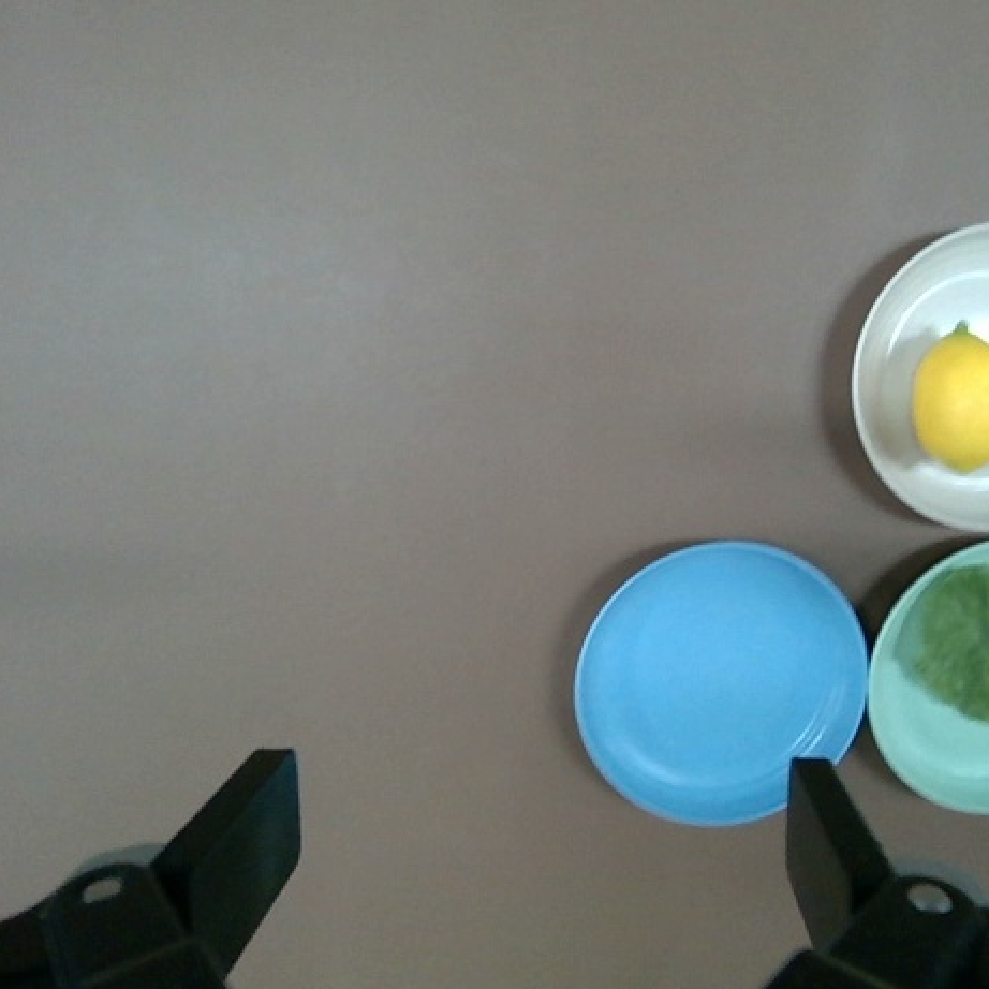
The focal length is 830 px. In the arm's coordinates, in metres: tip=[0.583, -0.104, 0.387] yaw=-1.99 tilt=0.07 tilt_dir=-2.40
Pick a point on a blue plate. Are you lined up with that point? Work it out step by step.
Blue plate: pixel (721, 672)
Going straight down, the gripper lands at: (541, 509)
Gap right in the image ~ 0.120 m
Gap up in the image ~ -0.115 m
Image right, in the arm's axes = (cos(yaw), sin(yaw)) = (cos(-1.99), sin(-1.99)) = (-0.407, -0.913)
Image up, in the arm's axes = (-sin(yaw), cos(yaw)) = (0.913, -0.407)
Move = gap right * image right + gap up * image up = 0.120 * (-0.407, -0.913) + (-0.115) * (0.913, -0.407) = (-0.154, -0.063) m
New position = tip + move = (0.583, -0.104) + (-0.154, -0.063) = (0.429, -0.167) m
Length of the move = sqrt((-0.154)**2 + (-0.063)**2) = 0.166 m
Lined up (within 0.02 m)? 0.166 >= 0.02, so no
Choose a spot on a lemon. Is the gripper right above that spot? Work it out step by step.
Lemon: pixel (968, 400)
Going straight down, the gripper lands at: (541, 509)
Gap right in the image ~ 0.256 m
Gap up in the image ~ 0.069 m
Image right, in the arm's axes = (cos(yaw), sin(yaw)) = (cos(-1.99), sin(-1.99)) = (-0.407, -0.913)
Image up, in the arm's axes = (-sin(yaw), cos(yaw)) = (0.913, -0.407)
Move = gap right * image right + gap up * image up = 0.256 * (-0.407, -0.913) + 0.069 * (0.913, -0.407) = (-0.041, -0.262) m
New position = tip + move = (0.583, -0.104) + (-0.041, -0.262) = (0.542, -0.366) m
Length of the move = sqrt((-0.041)**2 + (-0.262)**2) = 0.265 m
Lined up (within 0.02 m)? 0.265 >= 0.02, so no
